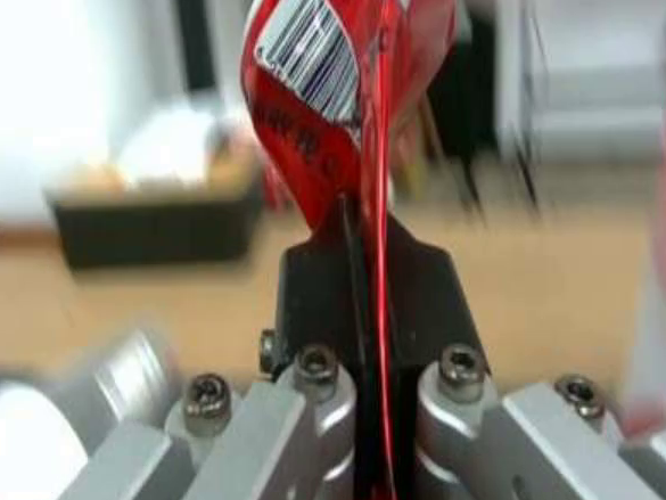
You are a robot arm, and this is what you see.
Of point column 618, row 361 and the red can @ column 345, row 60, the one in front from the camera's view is the red can @ column 345, row 60.
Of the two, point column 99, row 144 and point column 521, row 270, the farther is point column 99, row 144.
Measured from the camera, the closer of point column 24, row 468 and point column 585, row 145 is point column 24, row 468.
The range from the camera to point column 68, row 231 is 61.1 centimeters.
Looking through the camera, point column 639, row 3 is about 229.0 centimeters away.
